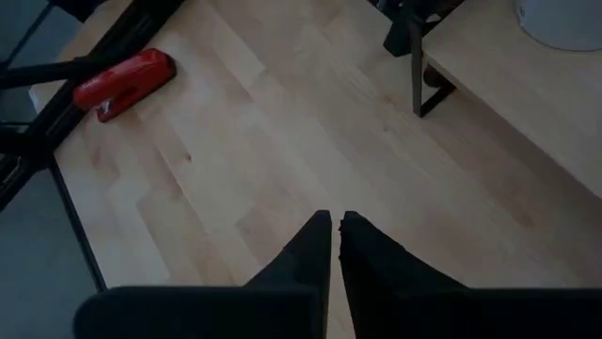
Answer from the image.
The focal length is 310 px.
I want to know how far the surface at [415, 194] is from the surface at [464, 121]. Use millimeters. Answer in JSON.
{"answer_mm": 96}
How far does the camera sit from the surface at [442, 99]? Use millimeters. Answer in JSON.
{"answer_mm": 345}
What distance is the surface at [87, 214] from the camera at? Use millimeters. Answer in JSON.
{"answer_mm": 523}
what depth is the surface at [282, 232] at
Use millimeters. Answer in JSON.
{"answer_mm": 386}
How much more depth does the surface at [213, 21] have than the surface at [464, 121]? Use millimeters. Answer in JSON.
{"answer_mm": 162}
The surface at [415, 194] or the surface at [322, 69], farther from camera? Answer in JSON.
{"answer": "surface at [322, 69]"}
